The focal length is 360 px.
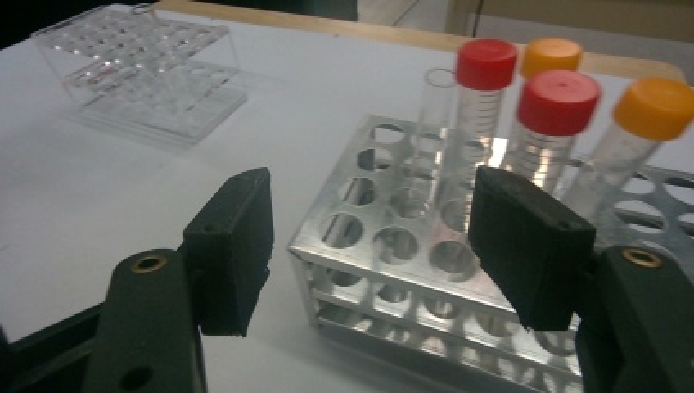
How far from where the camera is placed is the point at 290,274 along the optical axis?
0.221m

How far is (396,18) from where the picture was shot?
228.1 centimetres

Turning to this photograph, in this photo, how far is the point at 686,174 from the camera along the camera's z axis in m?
0.165

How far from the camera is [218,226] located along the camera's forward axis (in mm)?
72

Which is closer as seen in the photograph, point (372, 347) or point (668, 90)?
point (668, 90)

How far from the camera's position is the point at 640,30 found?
3.964 feet

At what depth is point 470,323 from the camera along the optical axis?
0.492 feet

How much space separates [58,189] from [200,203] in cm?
12.2

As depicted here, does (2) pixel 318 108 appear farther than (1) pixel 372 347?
Yes

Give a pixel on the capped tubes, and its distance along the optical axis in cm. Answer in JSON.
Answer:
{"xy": [524, 123], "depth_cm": 11.1}

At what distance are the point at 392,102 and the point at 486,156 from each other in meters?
0.214

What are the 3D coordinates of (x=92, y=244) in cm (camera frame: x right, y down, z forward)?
(-17.3, 3.3, 24.0)

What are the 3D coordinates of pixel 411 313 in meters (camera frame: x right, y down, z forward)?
(0.028, 0.051, 0.155)

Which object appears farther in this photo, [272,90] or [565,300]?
[272,90]

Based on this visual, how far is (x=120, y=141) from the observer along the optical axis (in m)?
0.321

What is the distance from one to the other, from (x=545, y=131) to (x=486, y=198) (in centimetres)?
3.3

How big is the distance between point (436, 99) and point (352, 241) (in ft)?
0.242

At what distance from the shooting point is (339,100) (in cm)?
35.4
